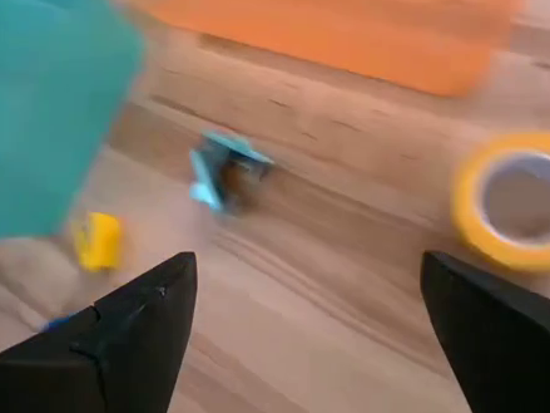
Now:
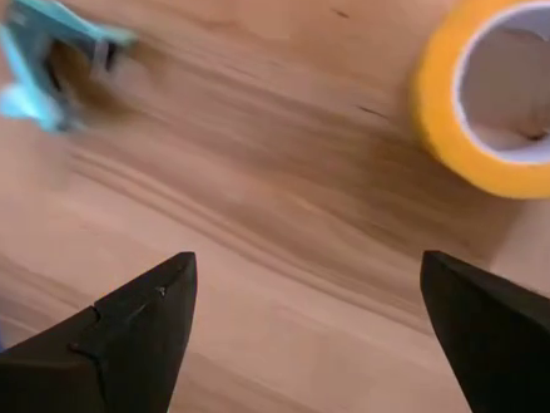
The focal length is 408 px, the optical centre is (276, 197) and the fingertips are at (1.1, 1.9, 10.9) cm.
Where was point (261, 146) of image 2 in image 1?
[348, 234]
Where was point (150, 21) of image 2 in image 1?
[285, 155]
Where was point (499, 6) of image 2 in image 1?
[503, 154]
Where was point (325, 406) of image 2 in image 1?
out of view
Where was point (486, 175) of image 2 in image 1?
[501, 251]
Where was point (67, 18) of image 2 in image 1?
[238, 147]
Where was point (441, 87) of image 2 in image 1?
[468, 196]
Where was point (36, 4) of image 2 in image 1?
[219, 139]
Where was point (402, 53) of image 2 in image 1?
[445, 182]
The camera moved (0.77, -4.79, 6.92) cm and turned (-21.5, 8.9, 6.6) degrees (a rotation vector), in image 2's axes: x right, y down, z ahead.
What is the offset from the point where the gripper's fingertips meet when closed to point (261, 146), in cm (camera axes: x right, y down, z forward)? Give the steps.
Same point in image 1: (348, 234)
Lens distortion: small
With the camera's turn undone = (348, 234) rotated by (21.5, -8.9, -6.6) degrees = (280, 73)
Disparity in y = 73 - 146 = -73 px
Pixels from centre = 73 - 197 = -124 px
Depth = (focal length * move down - pixels from centre * move ahead) / disparity = (408 * (-4.79) - (-124) * 6.92) / (-73) = (-1954.32 - (-858.08)) / (-73) = -1096.24 / (-73) = 15.0 cm
Right of the camera = (x - centre x) * depth / focal length = (261 - 276) * 15.0 / 408 = -0.6 cm
Down from the camera = (y - centre y) * depth / focal length = (146 - 197) * 15.0 / 408 = -1.9 cm
From the fingertips = (right, down, depth) - fingertips = (-0.6, -1.9, 15.0) - (1.1, 1.9, 10.9) = (-1.7, -3.8, 4.1) cm
Between the fingers? no
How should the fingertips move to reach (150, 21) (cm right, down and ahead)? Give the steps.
Same point in image 1: (285, 155)
Lens distortion: small
With the camera's turn undone = (285, 155) rotated by (21.5, -8.9, -6.6) degrees = (203, -13)
Disparity in x = 203 - 150 = 53 px
Pixels from centre = 203 - 276 = -73 px
Depth = (focal length * move right - pixels from centre * move ahead) / disparity = (408 * 0.77 - (-73) * 6.92) / 53 = (314.16 - (-505.16)) / 53 = 819.32 / 53 = 15.5 cm
Right of the camera = (x - centre x) * depth / focal length = (150 - 276) * 15.5 / 408 = -4.8 cm
Down from the camera = (y - centre y) * depth / focal length = (21 - 197) * 15.5 / 408 = -6.7 cm
From the fingertips = (right, down, depth) - fingertips = (-4.8, -6.7, 15.5) - (1.1, 1.9, 10.9) = (-5.9, -8.6, 4.6) cm
Between the fingers? no
